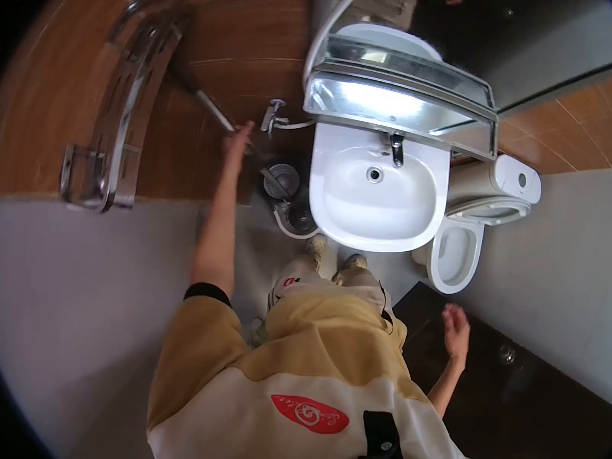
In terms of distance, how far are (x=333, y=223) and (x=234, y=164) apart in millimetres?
335

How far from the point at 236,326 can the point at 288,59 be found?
0.52 meters

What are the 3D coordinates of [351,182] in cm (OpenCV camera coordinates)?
(15.1, -15.7, 76.7)

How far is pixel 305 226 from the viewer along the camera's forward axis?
52.64 inches

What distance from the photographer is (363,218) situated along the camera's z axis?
2.340 ft

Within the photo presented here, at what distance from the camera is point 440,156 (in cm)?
63.4

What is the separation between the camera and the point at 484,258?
0.98 meters

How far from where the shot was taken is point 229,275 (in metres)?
0.39

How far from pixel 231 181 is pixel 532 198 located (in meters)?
1.07

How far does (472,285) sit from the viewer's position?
3.239ft

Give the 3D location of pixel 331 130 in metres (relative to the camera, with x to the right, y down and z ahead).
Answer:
(0.068, -0.280, 0.619)

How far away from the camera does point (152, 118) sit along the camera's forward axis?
40.6cm

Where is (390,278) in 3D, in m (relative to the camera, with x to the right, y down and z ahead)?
(0.548, 0.325, 1.447)

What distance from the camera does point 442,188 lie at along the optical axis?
2.075 ft

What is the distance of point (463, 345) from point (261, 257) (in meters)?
1.12

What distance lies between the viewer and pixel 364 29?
565 millimetres

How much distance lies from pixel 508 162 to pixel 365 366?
2.806 feet

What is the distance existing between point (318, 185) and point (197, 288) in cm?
44.1
